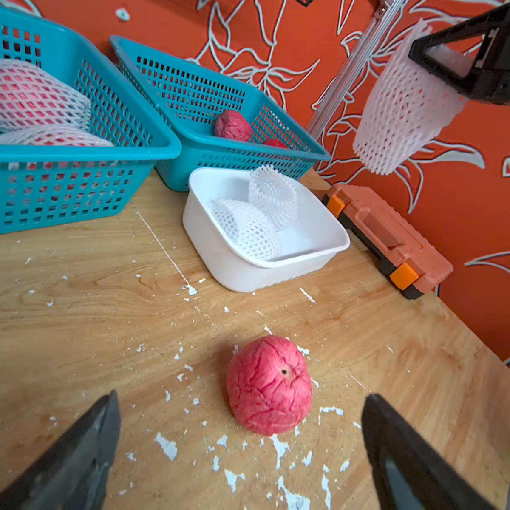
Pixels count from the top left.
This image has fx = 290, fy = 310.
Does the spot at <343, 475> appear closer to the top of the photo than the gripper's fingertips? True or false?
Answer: False.
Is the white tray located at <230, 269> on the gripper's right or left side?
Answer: The answer is left.
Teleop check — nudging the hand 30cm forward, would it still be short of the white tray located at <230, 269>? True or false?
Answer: False
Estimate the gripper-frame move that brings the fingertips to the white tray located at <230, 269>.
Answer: Move 1.4cm left, 7.4cm down and 20.7cm forward.
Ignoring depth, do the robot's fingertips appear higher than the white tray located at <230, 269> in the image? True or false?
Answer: False.
